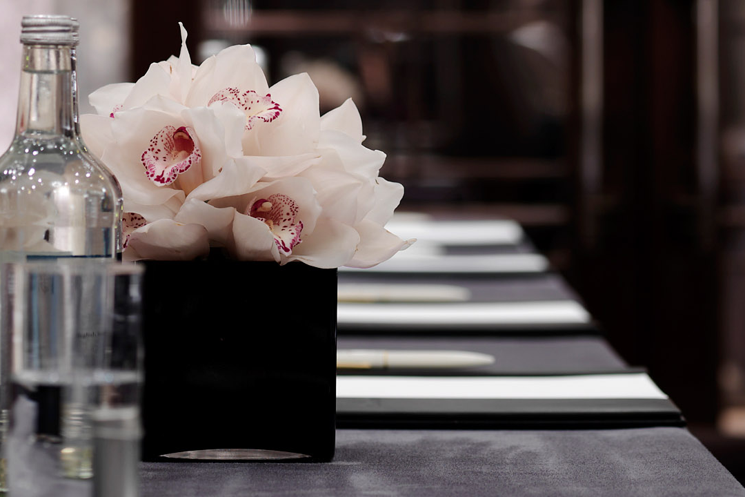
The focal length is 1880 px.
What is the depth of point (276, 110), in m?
1.120
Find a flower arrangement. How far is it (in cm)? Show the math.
Location: (241, 166)
Endpoints: (83, 116), (414, 240)
Span in the image = √((414 - 83)² + (240 - 116)²) = 353 px
Actual span ≈ 21.1 cm
Distance from the camera = focal length · actual span / span in the image = 1880 · 21.1 / 353 = 112.4 cm
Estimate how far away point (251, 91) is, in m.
1.132
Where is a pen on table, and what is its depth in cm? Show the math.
Location: (410, 359)
Endpoints: (338, 359), (493, 359)
Span in the image = 493 - 338 = 155 px
Actual span ≈ 12.1 cm
Distance from the camera = focal length · actual span / span in the image = 1880 · 12.1 / 155 = 146.8 cm
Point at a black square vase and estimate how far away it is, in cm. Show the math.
Location: (239, 361)
Endpoints: (218, 459), (257, 263)
Span in the image = √((257 - 218)² + (459 - 263)²) = 200 px
Actual span ≈ 12.1 cm
Distance from the camera = focal length · actual span / span in the image = 1880 · 12.1 / 200 = 113.7 cm
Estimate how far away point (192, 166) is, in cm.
111.5
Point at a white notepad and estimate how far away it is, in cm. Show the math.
Location: (501, 386)
Endpoints: (339, 388), (663, 391)
Span in the image = √((663 - 339)² + (391 - 388)²) = 324 px
Actual span ≈ 23.5 cm
Distance from the camera = focal length · actual span / span in the image = 1880 · 23.5 / 324 = 136.4 cm
